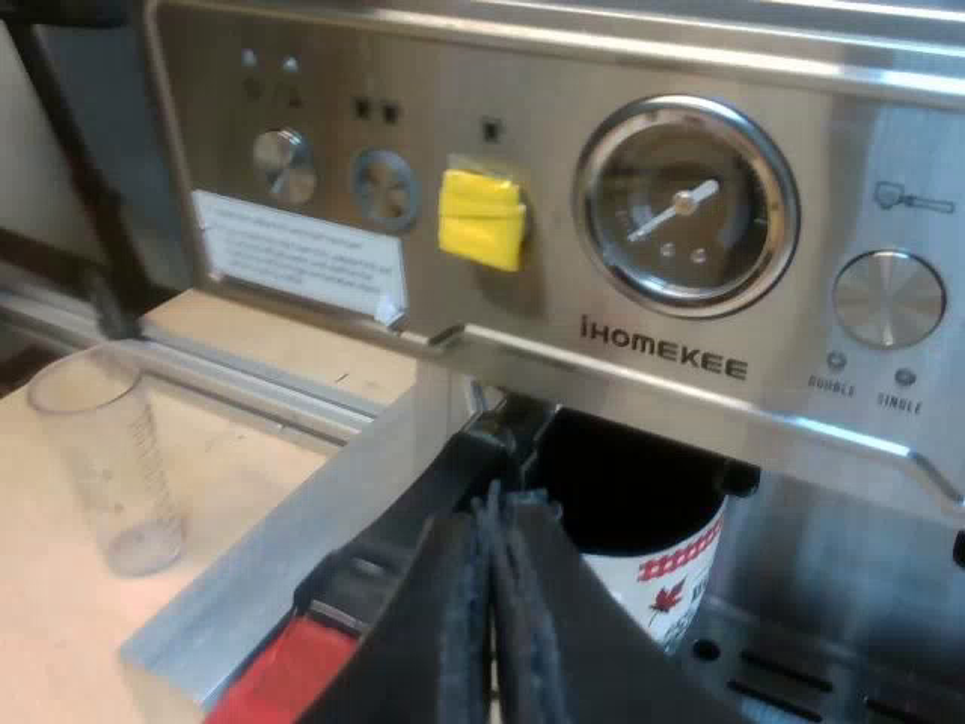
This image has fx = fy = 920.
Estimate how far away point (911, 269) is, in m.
0.178
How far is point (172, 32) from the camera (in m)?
0.237
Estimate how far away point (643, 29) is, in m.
0.180
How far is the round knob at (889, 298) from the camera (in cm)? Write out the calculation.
Actual size ≈ 2.1 cm
Edges: (889, 251), (889, 349)
Size in the image = 349 − 251 = 98 px
Distance = focal length × actual size / size in the image = 920 × 2.1 / 98 = 19.7 cm
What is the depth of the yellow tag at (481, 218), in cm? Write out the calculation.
Actual size ≈ 2.2 cm
Edges: (477, 264), (487, 171)
Size in the image = √((487 − 477)² + (264 − 171)²) = 94 px
Distance = focal length × actual size / size in the image = 920 × 2.2 / 94 = 21.5 cm
